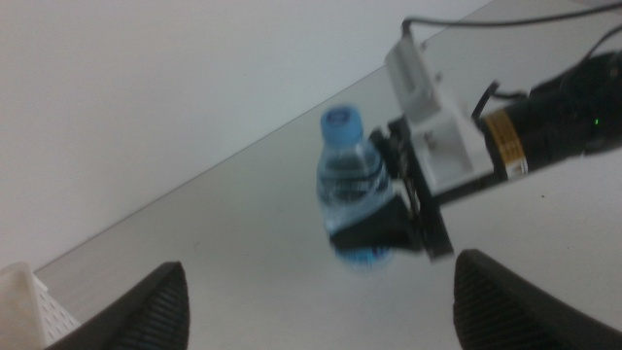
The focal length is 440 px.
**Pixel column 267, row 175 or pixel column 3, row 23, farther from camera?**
Pixel column 267, row 175.

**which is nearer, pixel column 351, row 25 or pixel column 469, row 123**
Pixel column 469, row 123.

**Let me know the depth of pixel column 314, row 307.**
46.5 centimetres.

